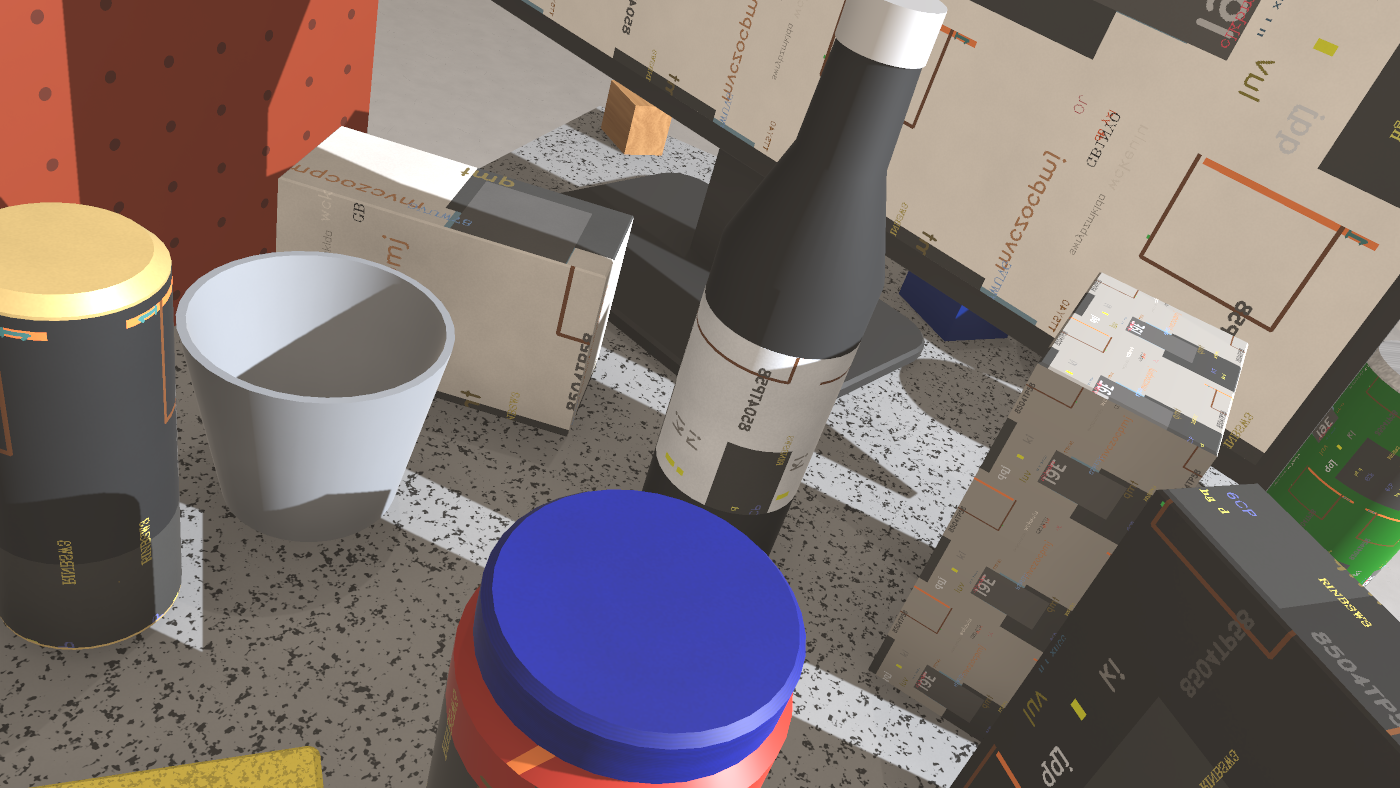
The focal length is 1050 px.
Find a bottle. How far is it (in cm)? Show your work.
Position in the image: (794, 284)
Endpoints: (726, 224), (881, 290)
Size in the image = √((881 - 726)² + (290 - 224)²) = 168 px
True size ≈ 5.7 cm
Distance = focal length × true size / size in the image = 1050 × 5.7 / 168 = 35.6 cm
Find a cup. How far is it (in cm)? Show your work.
Position in the image: (312, 352)
Endpoints: (294, 251), (369, 525)
Size in the image = √((369 - 294)² + (525 - 251)²) = 284 px
True size ≈ 10.7 cm
Distance = focal length × true size / size in the image = 1050 × 10.7 / 284 = 39.6 cm
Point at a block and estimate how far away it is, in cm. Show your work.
Position in the image: (634, 122)
Endpoints: (604, 113), (668, 129)
Size in the image = √((668 - 604)² + (129 - 113)²) = 66 px
True size ≈ 4.8 cm
Distance = focal length × true size / size in the image = 1050 × 4.8 / 66 = 76.4 cm
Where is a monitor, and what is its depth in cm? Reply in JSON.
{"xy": [1055, 173], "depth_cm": 45.6}
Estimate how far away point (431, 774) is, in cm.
23.9
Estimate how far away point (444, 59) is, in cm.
299.2
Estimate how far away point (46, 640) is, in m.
0.32
